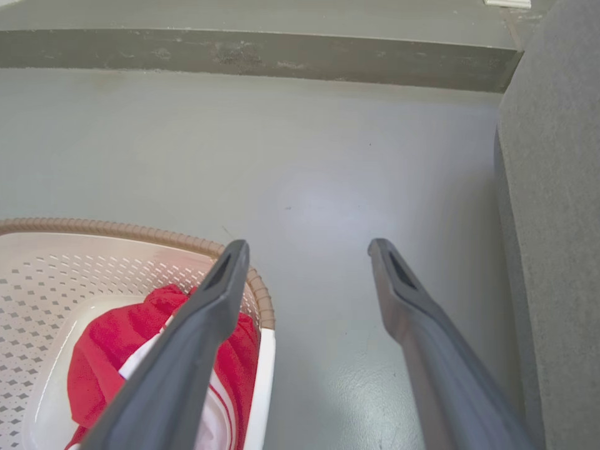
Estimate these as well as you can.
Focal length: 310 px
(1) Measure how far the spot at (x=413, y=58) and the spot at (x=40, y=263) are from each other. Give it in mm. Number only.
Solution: 528
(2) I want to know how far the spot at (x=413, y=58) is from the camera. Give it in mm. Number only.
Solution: 457
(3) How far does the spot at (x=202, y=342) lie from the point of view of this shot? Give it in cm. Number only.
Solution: 7.3
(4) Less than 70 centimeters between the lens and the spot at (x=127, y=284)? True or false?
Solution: true
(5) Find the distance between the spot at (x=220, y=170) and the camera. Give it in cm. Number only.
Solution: 43.0
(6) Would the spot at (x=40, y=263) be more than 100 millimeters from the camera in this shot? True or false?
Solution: true
